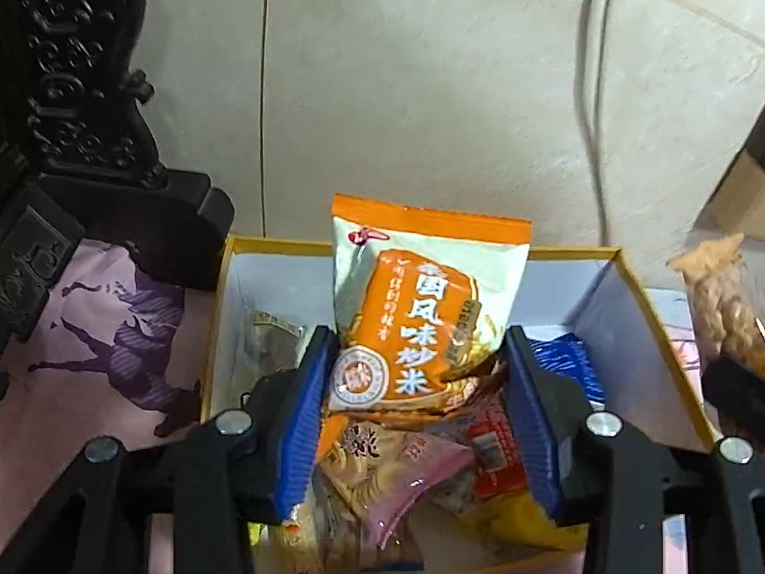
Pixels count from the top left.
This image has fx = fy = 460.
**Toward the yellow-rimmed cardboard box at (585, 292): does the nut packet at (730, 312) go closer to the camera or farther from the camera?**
farther

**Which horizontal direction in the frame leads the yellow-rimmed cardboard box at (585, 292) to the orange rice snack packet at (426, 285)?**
left

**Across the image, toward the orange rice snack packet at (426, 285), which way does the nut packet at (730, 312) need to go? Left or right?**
left

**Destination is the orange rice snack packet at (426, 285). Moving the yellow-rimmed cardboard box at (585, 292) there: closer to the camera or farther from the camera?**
closer

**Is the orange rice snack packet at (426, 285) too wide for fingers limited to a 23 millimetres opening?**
yep

